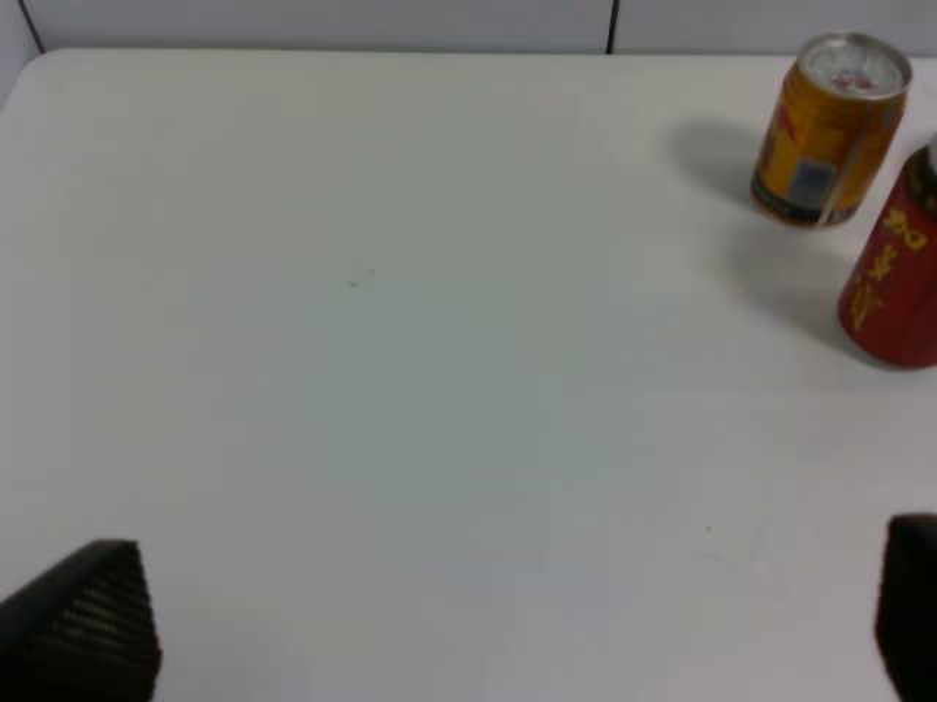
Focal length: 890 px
Measured side to side, is the orange can at (827, 132) larger than 90 mm? Write 1 for yes and 0 for no.

0

